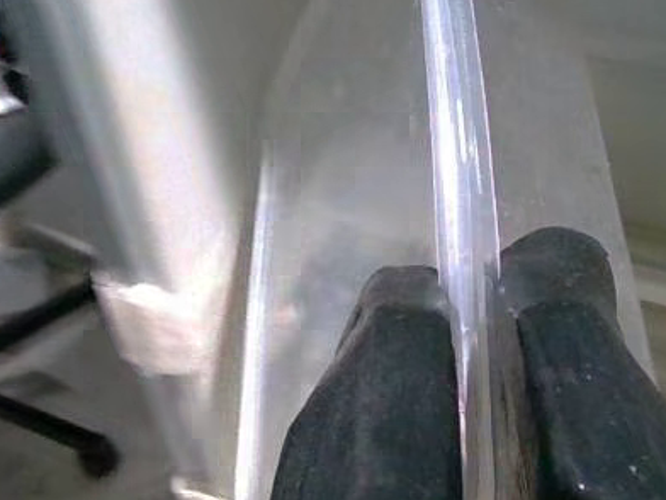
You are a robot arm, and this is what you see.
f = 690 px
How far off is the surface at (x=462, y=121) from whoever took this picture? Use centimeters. It's about 9.4 cm away.
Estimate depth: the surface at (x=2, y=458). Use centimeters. 100.3 cm from the camera.
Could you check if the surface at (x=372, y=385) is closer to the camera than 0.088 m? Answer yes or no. Yes
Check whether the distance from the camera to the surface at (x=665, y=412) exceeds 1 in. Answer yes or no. Yes
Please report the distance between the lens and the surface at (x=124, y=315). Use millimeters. I'd say 232 mm.
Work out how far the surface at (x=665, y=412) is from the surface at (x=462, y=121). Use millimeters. 49 mm or so.
